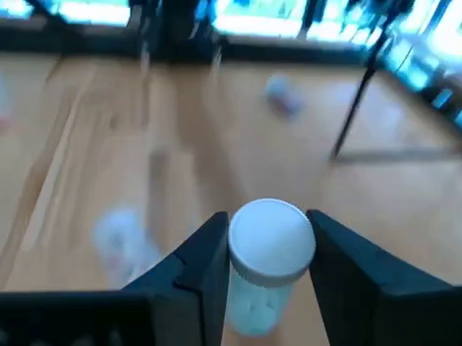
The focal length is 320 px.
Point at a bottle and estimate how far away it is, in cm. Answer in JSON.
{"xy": [271, 244], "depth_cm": 9.1}
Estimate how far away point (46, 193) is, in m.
0.268
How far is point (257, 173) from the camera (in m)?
0.322
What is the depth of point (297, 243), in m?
0.092
